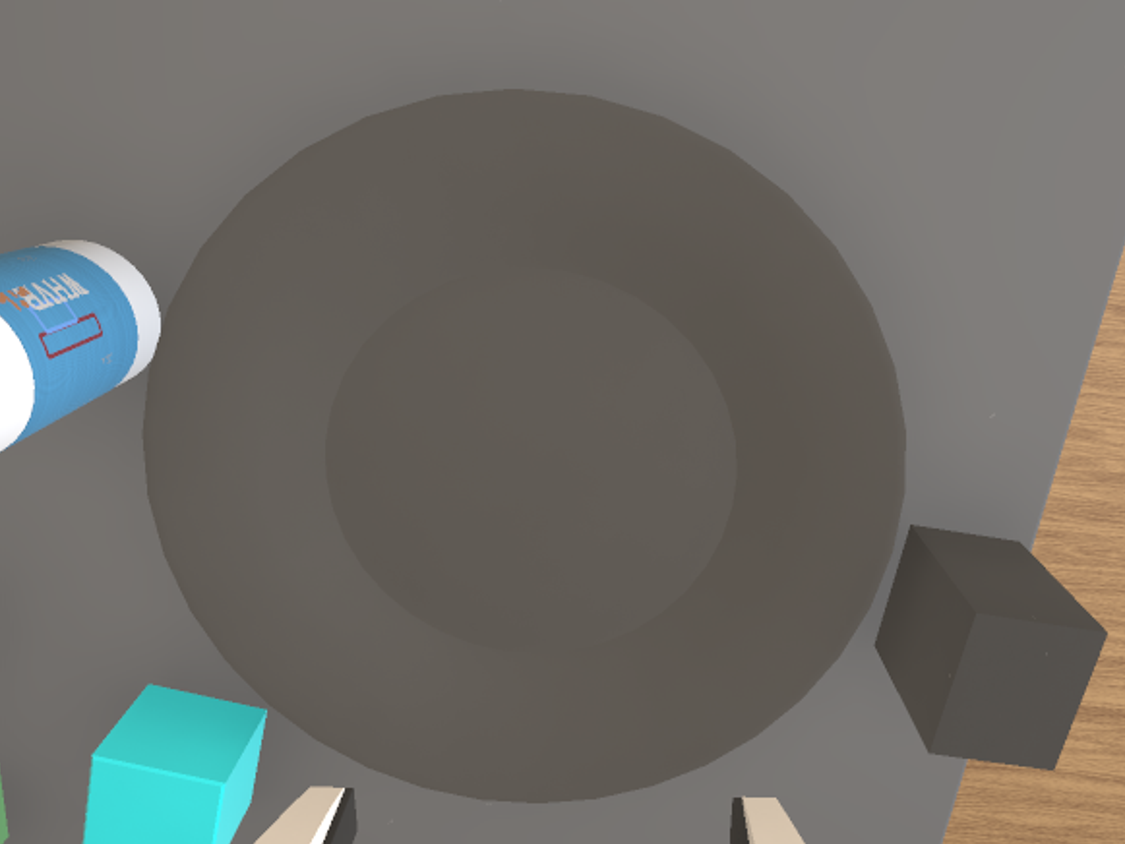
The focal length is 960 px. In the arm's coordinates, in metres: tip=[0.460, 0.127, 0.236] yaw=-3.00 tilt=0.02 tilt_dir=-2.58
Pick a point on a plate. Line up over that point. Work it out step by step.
Plate: at (523, 446)
Where the gripper would land: (575, 451)
Error right in the image ≈ -0.016 m
Error up in the image ≈ 0.001 m
Image right, in the arm's axes = (cos(yaw), sin(yaw)) = (cos(-3.00), sin(-3.00)) = (-0.990, -0.141)
Image up, in the arm's axes = (-sin(yaw), cos(yaw)) = (0.141, -0.990)
Move = error right × image right + error up × image up = -0.016 × (-0.990, -0.141) + 0.001 × (0.141, -0.990) = (0.016, 0.001) m
Target = tip + move = (0.460, 0.127) + (0.016, 0.001) = (0.476, 0.128) m
Distance to move = √(0.016² + 0.001²) = 0.016 m
Already lined up (within 0.02 m)? 0.016 < 0.02, so yes
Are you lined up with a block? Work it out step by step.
Block: at (986, 649)
Where the gripper would land: (575, 451)
Error right in the image ≈ 0.113 m
Error up in the image ≈ -0.036 m
Image right, in the arm's axes = (cos(yaw), sin(yaw)) = (cos(-3.00), sin(-3.00)) = (-0.990, -0.141)
Image up, in the arm's axes = (-sin(yaw), cos(yaw)) = (0.141, -0.990)
Move = error right × image right + error up × image up = 0.113 × (-0.990, -0.141) + (-0.036) × (0.141, -0.990) = (-0.117, 0.020) m
Target = tip + move = (0.460, 0.127) + (-0.117, 0.020) = (0.343, 0.147) m
Distance to move = √((-0.117)² + 0.020²) = 0.119 m
Lined up (within 0.02 m)? 0.119 ≥ 0.02, so no
